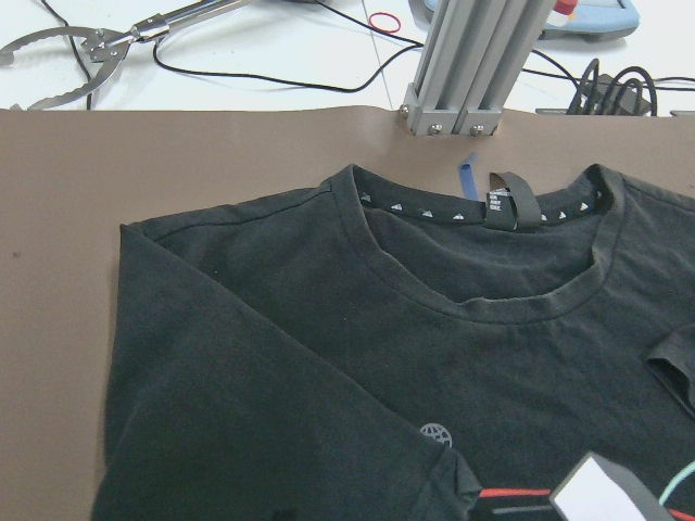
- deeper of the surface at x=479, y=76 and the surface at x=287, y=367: The surface at x=479, y=76.
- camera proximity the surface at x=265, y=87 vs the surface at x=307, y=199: The surface at x=307, y=199.
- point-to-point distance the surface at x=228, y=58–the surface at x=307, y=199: 32.2 cm.
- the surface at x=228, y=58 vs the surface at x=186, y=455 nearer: The surface at x=186, y=455.
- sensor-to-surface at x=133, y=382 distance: 24.1 cm.
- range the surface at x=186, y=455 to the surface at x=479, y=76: 28.3 cm.
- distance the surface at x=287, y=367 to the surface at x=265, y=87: 37.8 cm.
